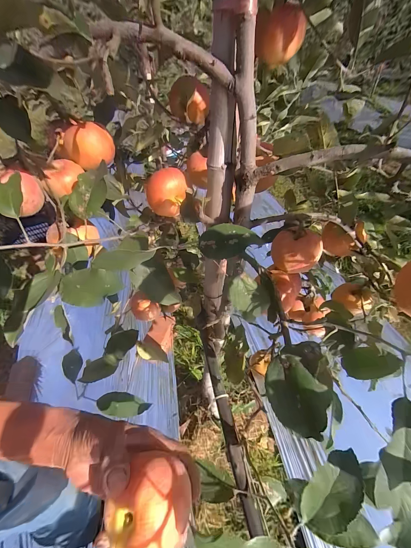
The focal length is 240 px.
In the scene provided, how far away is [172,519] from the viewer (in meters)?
0.201

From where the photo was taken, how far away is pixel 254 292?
0.318 metres

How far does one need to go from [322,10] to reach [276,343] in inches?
23.69

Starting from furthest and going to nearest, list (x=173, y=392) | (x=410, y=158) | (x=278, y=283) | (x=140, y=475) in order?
1. (x=173, y=392)
2. (x=278, y=283)
3. (x=410, y=158)
4. (x=140, y=475)

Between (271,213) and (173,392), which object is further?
(173,392)

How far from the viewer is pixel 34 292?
1.095 ft

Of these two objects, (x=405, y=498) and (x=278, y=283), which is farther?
(x=278, y=283)

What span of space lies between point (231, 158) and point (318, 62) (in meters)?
0.443

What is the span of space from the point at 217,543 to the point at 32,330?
1552mm

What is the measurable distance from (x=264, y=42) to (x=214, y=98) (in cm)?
17.2

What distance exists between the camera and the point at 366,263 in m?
0.483

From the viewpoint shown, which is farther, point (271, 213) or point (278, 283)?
point (271, 213)

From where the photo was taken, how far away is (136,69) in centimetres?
43.7

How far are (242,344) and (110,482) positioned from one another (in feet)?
0.665

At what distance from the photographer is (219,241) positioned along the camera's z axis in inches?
10.33

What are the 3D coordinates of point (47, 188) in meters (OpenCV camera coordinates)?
(-0.266, -0.143, 0.401)

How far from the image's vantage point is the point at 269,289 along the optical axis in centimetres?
33.8

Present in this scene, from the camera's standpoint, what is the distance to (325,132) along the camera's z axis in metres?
0.387

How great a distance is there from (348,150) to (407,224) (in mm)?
285

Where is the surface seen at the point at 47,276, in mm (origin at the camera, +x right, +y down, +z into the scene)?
(-229, 4, 346)

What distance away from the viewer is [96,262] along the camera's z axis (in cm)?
31.0

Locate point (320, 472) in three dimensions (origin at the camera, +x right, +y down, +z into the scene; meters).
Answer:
(0.115, 0.199, 0.239)

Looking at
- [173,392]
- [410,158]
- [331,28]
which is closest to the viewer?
[410,158]
